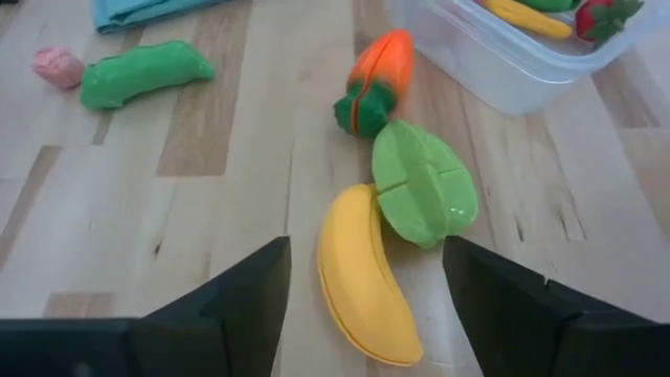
Approaching the banana at x=369, y=307 to sweep it apart from the red strawberry at x=608, y=22: come at it from the right or left, in camera terms?
right

If the banana at x=369, y=307 tows the red strawberry at x=608, y=22 behind it, which way is the pair heading in the image, right or left?
left

Taking the top-left corner as the origin, which would have the maximum y pixel coordinate, the red strawberry at x=608, y=22 or the banana at x=369, y=307?
the banana

